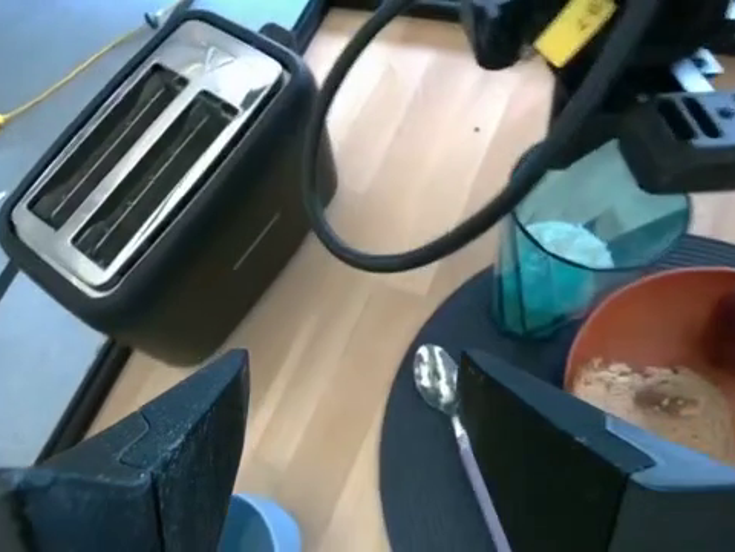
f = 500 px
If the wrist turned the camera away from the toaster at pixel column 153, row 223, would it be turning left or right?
right
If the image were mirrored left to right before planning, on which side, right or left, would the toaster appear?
right
